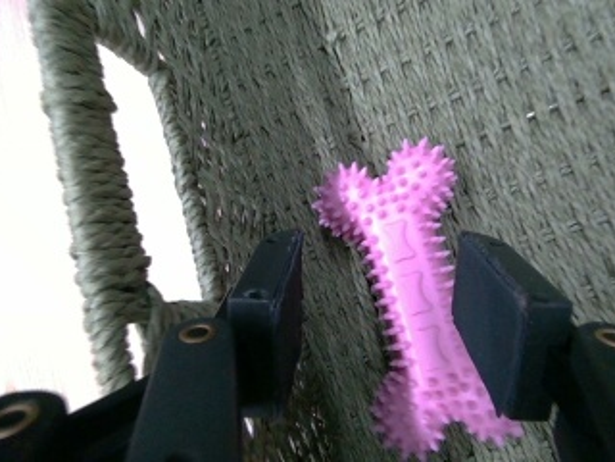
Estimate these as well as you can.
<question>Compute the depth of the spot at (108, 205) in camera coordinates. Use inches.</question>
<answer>Looks like 3.8in.</answer>
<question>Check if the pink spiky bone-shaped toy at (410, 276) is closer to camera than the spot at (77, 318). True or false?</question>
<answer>true</answer>
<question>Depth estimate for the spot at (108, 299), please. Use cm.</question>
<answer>Looks like 8.8cm.</answer>
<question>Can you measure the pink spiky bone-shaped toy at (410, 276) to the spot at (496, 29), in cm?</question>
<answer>Around 12.1cm.</answer>
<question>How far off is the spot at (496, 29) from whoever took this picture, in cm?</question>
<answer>Somewhere near 18.3cm.</answer>
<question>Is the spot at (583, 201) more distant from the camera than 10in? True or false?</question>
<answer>false</answer>
